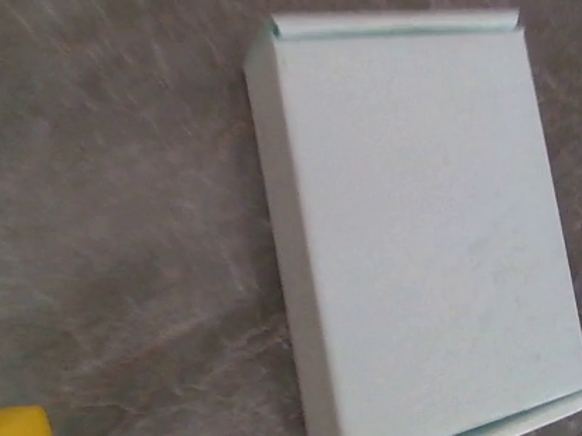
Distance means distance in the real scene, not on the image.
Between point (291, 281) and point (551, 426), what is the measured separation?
14.5 centimetres

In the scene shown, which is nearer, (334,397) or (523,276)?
(334,397)

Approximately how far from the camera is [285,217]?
7.69 inches

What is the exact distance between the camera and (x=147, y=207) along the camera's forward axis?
0.667 ft

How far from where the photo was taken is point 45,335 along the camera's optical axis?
190mm

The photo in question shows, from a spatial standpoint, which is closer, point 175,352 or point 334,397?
point 334,397

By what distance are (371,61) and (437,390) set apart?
0.371ft

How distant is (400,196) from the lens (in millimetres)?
186

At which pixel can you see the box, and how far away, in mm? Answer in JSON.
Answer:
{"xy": [430, 244], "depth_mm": 187}

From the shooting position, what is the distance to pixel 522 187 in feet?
0.663

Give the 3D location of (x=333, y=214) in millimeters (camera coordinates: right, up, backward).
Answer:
(14, 1, -178)

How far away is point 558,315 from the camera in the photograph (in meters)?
0.201

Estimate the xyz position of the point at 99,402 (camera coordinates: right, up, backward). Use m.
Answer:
(-0.066, -0.064, -0.193)

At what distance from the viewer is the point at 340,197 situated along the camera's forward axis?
17.9 cm

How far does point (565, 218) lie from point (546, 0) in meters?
0.109

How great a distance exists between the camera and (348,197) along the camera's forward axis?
0.590 ft

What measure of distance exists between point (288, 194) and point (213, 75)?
62 millimetres
